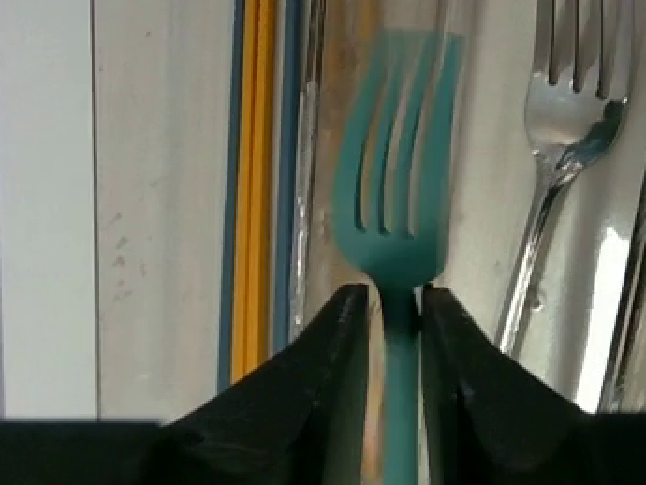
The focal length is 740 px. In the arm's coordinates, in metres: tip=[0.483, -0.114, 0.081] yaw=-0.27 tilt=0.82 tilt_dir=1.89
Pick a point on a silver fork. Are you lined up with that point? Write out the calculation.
Silver fork: at (577, 57)
Where the gripper would land if it went straight down: (392, 304)
Gap right in the picture ≈ 0.012 m
Gap up in the picture ≈ 0.048 m
Picture right, in the arm's axes = (cos(yaw), sin(yaw)) = (cos(-0.27), sin(-0.27)) = (0.964, -0.267)
Picture up, in the arm's axes = (-sin(yaw), cos(yaw)) = (0.267, 0.964)
Move = gap right * picture right + gap up * picture up = 0.012 * (0.964, -0.267) + 0.048 * (0.267, 0.964) = (0.024, 0.043) m
Goal = tip + move = (0.483, -0.114) + (0.024, 0.043) = (0.507, -0.071) m
Distance to move = sqrt(0.024^2 + 0.043^2) = 0.049 m
Lined up (within 0.02 m)? 0.049 >= 0.02, so no
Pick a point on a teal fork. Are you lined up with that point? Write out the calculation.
Teal fork: at (399, 169)
Where the gripper would land if it went straight down: (392, 304)
Gap right in the picture ≈ 0.004 m
Gap up in the picture ≈ 0.028 m
Picture right, in the arm's axes = (cos(yaw), sin(yaw)) = (cos(-0.27), sin(-0.27)) = (0.964, -0.267)
Picture up, in the arm's axes = (-sin(yaw), cos(yaw)) = (0.267, 0.964)
Move = gap right * picture right + gap up * picture up = 0.004 * (0.964, -0.267) + 0.028 * (0.267, 0.964) = (0.011, 0.026) m
Goal = tip + move = (0.483, -0.114) + (0.011, 0.026) = (0.494, -0.088) m
Distance to move = sqrt(0.011^2 + 0.026^2) = 0.028 m
Lined up (within 0.02 m)? 0.028 >= 0.02, so no
